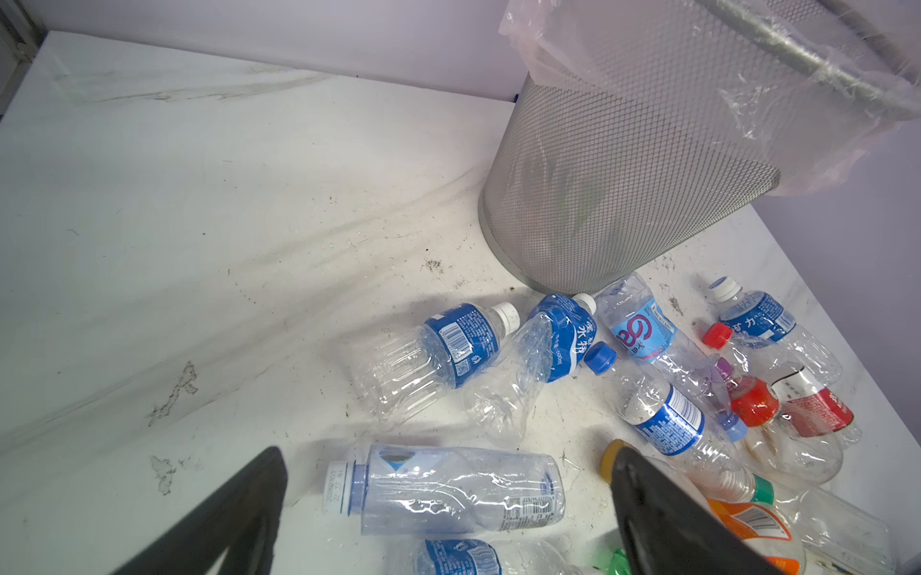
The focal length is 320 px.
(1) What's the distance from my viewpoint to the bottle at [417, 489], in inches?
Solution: Approximately 9.4 in
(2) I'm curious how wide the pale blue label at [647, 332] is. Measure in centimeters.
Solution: Approximately 6.1 cm
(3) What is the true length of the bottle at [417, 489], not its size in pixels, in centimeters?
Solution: Approximately 18.3 cm
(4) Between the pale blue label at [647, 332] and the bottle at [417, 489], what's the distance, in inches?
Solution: Approximately 11.2 in
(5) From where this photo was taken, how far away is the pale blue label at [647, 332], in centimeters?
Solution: Approximately 35.7 cm
